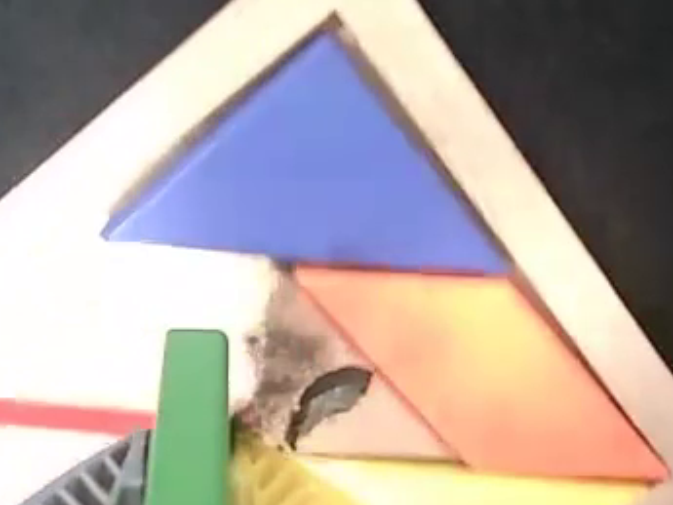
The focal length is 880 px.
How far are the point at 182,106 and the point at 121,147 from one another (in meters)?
0.011

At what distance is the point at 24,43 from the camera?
0.129 meters

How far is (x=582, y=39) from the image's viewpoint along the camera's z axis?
137 millimetres

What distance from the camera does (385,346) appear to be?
146mm

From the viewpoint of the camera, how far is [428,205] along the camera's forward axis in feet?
0.463

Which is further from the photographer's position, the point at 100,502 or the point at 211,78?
the point at 211,78

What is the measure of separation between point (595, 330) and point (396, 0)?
0.060 metres

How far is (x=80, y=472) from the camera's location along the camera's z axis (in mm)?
109

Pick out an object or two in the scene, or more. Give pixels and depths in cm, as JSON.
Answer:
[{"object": "square wooden tray", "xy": [482, 160], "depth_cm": 13.8}]

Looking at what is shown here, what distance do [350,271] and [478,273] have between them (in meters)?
0.021

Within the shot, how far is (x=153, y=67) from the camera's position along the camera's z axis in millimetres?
134

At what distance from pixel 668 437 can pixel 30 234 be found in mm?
111

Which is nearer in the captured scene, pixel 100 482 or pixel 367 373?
pixel 100 482

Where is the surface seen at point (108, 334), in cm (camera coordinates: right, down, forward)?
(-3.7, 1.3, 14.1)

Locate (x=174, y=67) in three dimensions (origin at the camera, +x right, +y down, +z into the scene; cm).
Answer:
(-2.3, -2.7, 12.9)

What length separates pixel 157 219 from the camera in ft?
0.447

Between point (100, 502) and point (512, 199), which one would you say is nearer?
point (100, 502)

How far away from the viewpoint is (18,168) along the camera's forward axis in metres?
0.137
